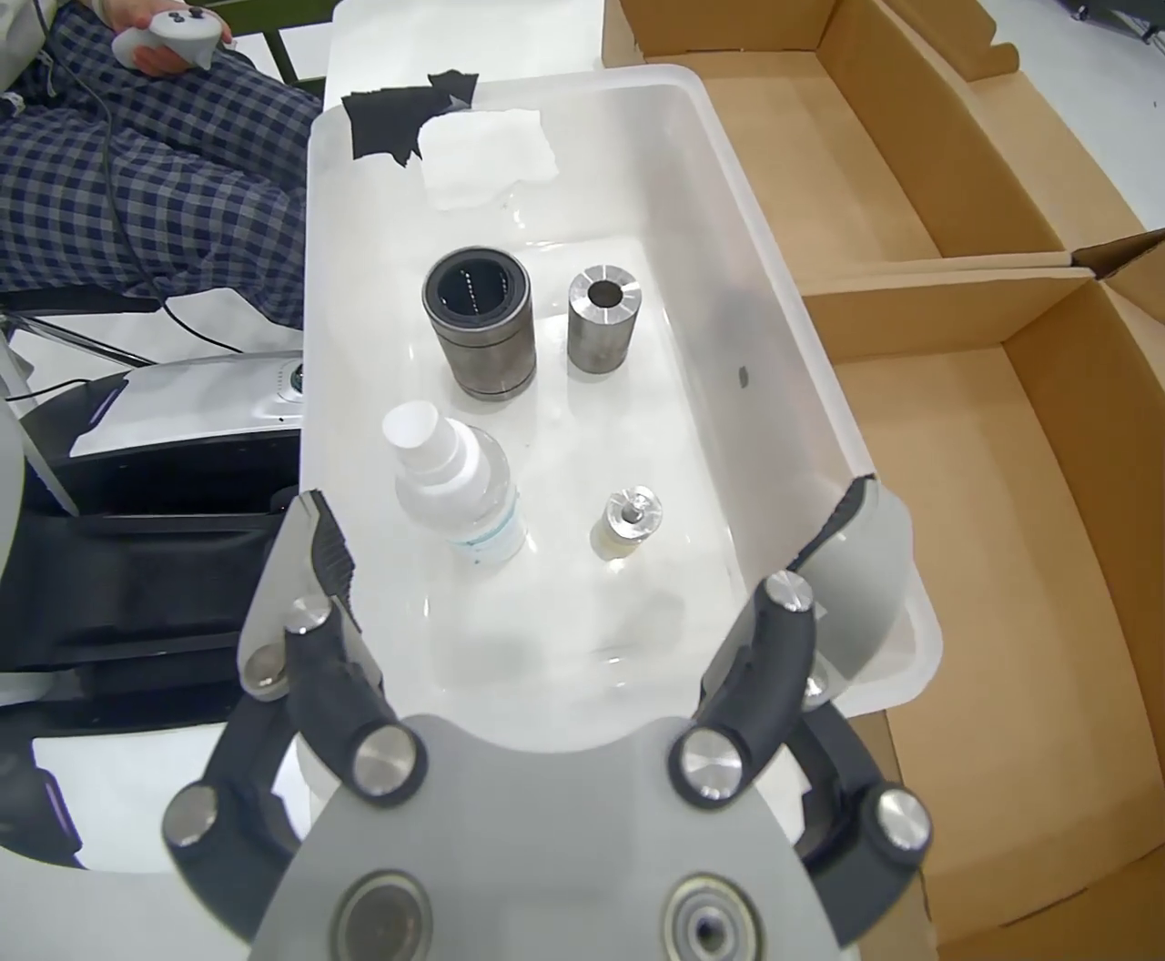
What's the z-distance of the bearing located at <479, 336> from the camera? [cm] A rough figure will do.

20 centimeters.

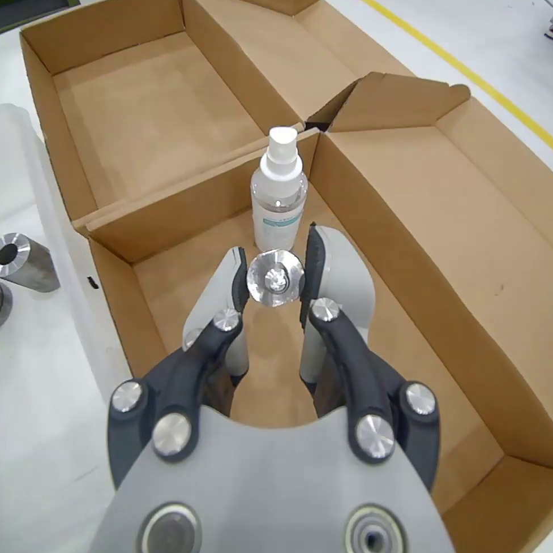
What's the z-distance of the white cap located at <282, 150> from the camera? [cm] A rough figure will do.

15 centimeters.

